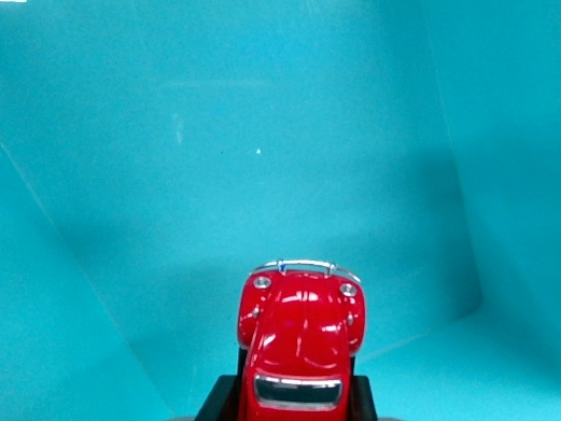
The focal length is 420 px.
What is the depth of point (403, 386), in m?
0.246
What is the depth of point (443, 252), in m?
0.249
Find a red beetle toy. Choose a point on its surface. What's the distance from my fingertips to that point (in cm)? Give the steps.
Where the fingertips would meet: pixel (295, 399), depth ≈ 16.4 cm
Red beetle toy: pixel (299, 392), depth ≈ 12.9 cm
Ahead = object depth - fingertip depth = 12.9 - 16.4 = -3.5 cm
Right of the fingertips ≈ 0.4 cm
Down from the fingertips ≈ -1.5 cm
Straight-line distance = sqrt(ahead^2 + right^2 + down^2) = sqrt((-3.5)^2 + 0.4^2 + (-1.5)^2) = 3.8 cm
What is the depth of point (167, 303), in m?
0.224
